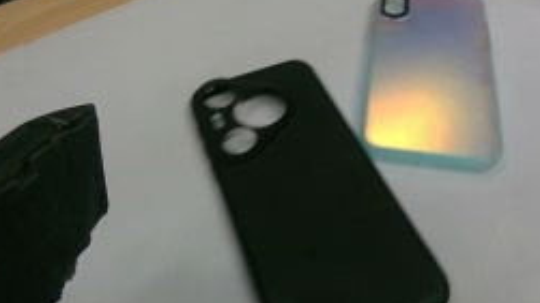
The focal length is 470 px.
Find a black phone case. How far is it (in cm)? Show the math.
Pixel: (319, 215)
Opposite edges: (237, 236), (377, 171)
Size in the image = √((377 − 237)² + (236 − 171)²) = 154 px
True size ≈ 7.5 cm
Depth = focal length × true size ÷ size in the image = 470 × 7.5 ÷ 154 = 22.9 cm
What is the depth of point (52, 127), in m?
0.077
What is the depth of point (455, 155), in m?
0.246
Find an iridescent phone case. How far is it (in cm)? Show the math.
Pixel: (431, 78)
Opposite edges: (366, 75), (492, 84)
Size in the image = √((492 − 366)² + (84 − 75)²) = 126 px
True size ≈ 7.5 cm
Depth = focal length × true size ÷ size in the image = 470 × 7.5 ÷ 126 = 28.0 cm
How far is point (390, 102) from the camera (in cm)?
27.3
